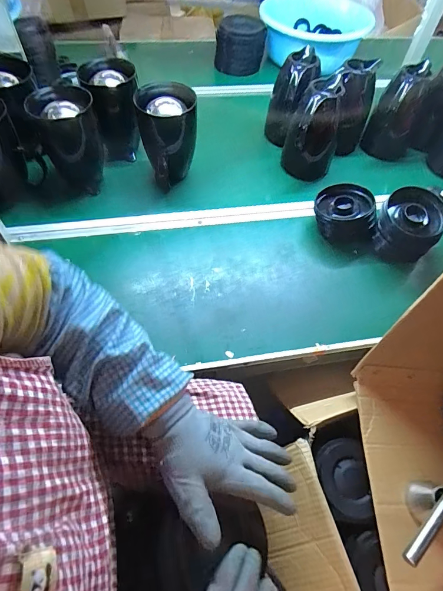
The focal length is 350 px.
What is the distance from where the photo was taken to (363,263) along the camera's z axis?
762 mm

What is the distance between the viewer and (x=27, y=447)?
257 mm

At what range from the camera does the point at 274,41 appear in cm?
112.8

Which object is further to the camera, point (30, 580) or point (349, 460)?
point (349, 460)

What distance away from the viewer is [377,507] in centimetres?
53.0

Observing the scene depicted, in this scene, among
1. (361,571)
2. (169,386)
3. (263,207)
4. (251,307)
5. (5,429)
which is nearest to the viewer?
(5,429)

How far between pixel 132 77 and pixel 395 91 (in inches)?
24.79

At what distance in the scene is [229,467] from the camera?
13.92 inches

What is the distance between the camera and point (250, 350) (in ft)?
2.09

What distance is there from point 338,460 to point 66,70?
1.22 meters

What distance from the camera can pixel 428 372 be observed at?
62.5 cm

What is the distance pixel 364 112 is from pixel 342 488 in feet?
2.90

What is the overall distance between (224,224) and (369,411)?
0.48m

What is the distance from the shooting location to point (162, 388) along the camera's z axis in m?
0.35

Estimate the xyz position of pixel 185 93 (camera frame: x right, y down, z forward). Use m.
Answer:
(-0.077, -0.436, 0.754)

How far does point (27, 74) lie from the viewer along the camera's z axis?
778mm

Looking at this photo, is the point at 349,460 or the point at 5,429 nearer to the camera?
the point at 5,429

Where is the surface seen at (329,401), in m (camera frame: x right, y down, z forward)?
(0.200, 0.198, 0.650)

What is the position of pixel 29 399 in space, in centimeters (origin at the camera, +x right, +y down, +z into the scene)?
(-15.0, 8.1, 27.2)

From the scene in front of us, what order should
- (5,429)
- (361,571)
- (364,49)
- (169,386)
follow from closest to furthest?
(5,429), (169,386), (361,571), (364,49)

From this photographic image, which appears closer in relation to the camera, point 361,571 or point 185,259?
point 361,571

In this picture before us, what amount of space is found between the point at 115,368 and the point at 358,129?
3.032ft

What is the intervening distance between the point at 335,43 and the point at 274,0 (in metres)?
0.31
